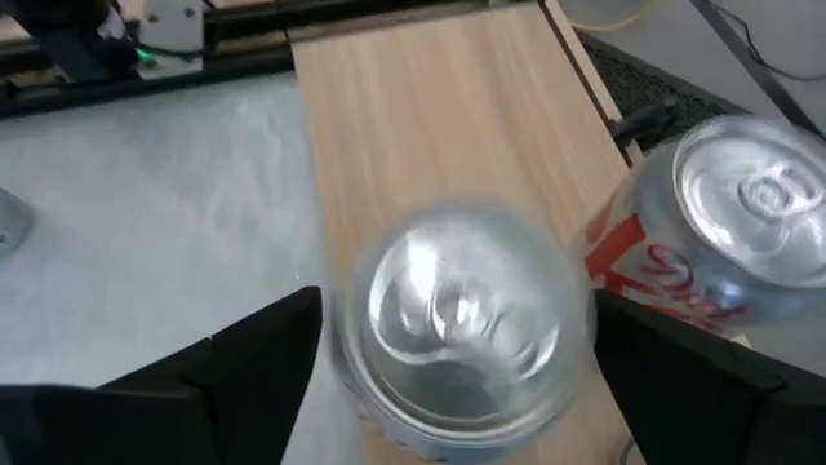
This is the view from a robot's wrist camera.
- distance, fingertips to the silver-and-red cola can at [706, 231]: 75 mm
